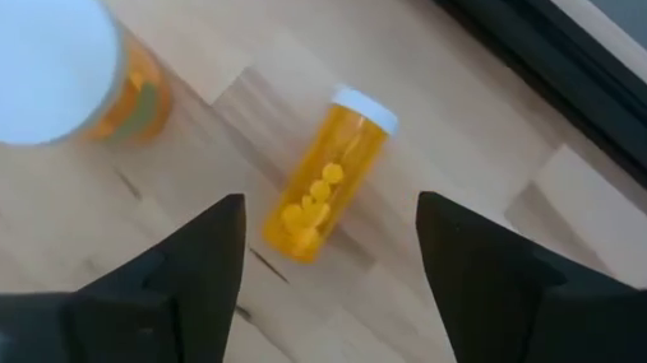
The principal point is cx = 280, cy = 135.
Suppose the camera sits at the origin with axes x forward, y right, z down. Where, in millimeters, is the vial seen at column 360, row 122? (155, 28, -6)
